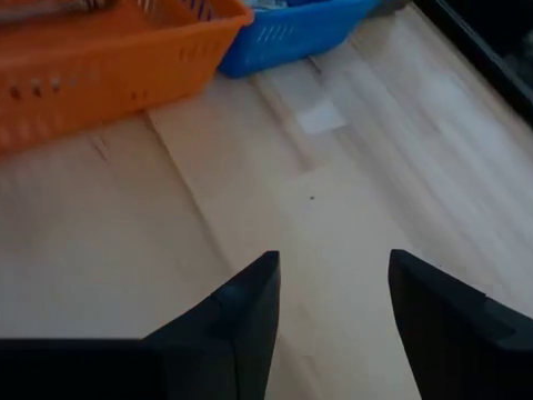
**Which way should the gripper drift, left or right, to steer clear of the orange basket at pixel (49, 73)?**
Right

**Suppose a half-photo thumbnail must include the part of the orange basket at pixel (49, 73). Which half, right or left, should it show?**
Left

